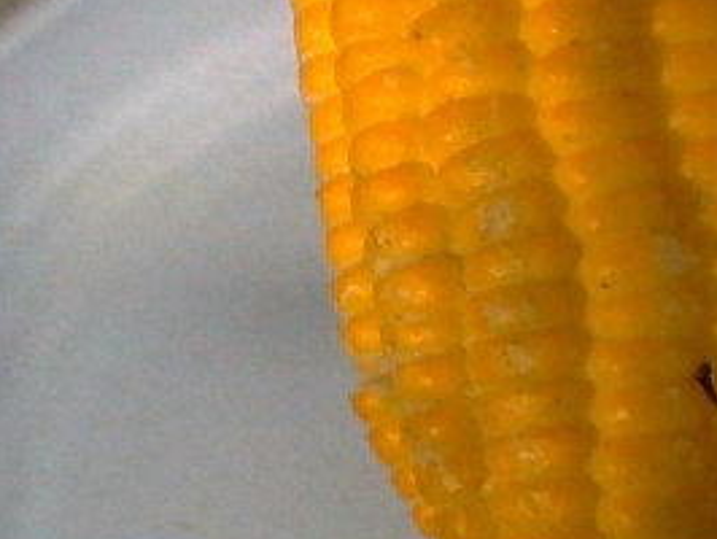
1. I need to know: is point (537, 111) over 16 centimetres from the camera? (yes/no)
No
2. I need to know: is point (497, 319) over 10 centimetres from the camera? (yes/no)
No
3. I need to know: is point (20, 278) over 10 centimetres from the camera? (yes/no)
Yes
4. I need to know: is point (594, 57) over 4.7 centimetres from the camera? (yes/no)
Yes
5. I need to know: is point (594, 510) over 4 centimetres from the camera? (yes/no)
Yes
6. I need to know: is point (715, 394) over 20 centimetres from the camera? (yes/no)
No
